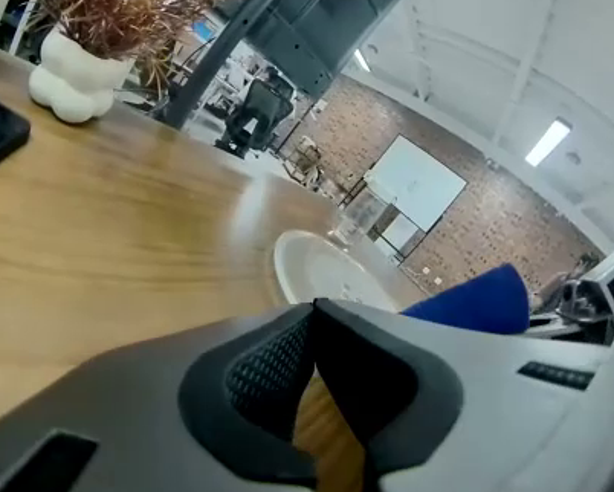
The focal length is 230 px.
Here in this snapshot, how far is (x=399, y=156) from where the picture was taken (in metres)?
2.935

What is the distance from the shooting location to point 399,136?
292.9 cm

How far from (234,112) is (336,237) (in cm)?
232.0

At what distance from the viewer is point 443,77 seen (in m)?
2.458

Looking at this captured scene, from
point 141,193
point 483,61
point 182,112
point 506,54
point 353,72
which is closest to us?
point 141,193

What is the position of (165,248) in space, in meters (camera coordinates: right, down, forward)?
(-0.120, 0.006, 0.183)

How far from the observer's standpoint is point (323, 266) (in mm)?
358

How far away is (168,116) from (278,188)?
32.8 centimetres

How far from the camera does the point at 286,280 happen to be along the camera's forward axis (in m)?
0.269

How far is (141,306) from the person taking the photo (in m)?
0.135

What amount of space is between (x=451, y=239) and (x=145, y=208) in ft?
12.570

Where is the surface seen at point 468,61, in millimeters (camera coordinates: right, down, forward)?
(2008, -2137, 1869)

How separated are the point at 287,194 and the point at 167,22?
16.61 inches

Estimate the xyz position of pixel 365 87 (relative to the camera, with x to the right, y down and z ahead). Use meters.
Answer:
(1.140, -2.974, 3.634)

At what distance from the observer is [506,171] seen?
279.5cm

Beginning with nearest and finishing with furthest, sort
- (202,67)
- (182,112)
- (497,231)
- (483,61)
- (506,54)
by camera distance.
1. (202,67)
2. (182,112)
3. (506,54)
4. (483,61)
5. (497,231)

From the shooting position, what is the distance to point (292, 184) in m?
0.654

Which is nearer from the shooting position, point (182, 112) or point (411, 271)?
point (182, 112)

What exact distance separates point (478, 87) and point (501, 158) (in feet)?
4.085

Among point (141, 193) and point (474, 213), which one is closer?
point (141, 193)

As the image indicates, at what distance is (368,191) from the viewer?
19.25 inches

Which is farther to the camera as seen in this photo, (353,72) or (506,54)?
(353,72)

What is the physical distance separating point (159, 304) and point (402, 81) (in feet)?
14.928
